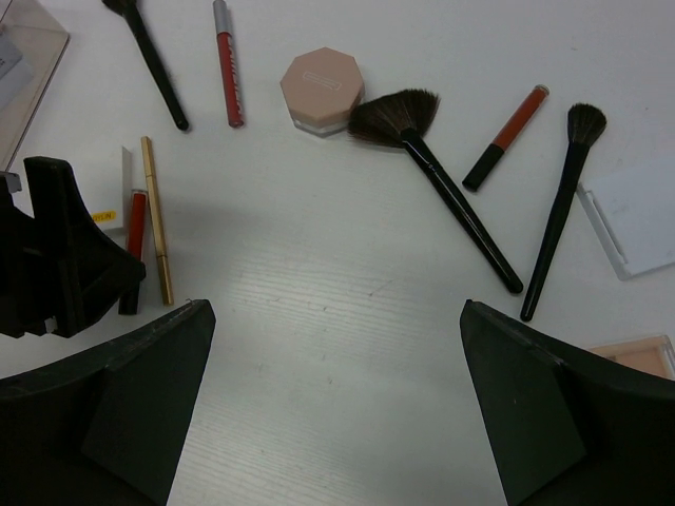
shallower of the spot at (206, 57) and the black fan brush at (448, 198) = the black fan brush at (448, 198)
